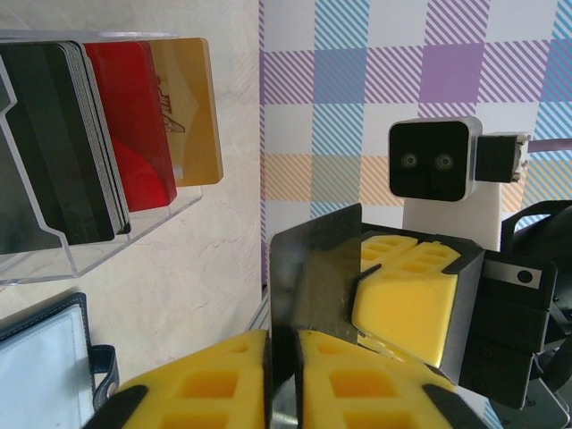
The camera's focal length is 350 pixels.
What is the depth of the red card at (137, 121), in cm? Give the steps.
Physical span ≈ 8.4 cm
Edge pixels: (116, 42), (160, 205)
Apparent span = √((160 - 116)² + (205 - 42)²) = 169 px
Depth = focal length × physical span / apparent span = 350 × 8.4 / 169 = 17.4 cm
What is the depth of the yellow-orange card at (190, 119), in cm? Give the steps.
Physical span ≈ 8.4 cm
Edge pixels: (177, 39), (201, 184)
Apparent span = √((201 - 177)² + (184 - 39)²) = 147 px
Depth = focal length × physical span / apparent span = 350 × 8.4 / 147 = 20.0 cm
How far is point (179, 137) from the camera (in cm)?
21.1
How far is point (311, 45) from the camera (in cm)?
59.1
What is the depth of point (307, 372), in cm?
6.6
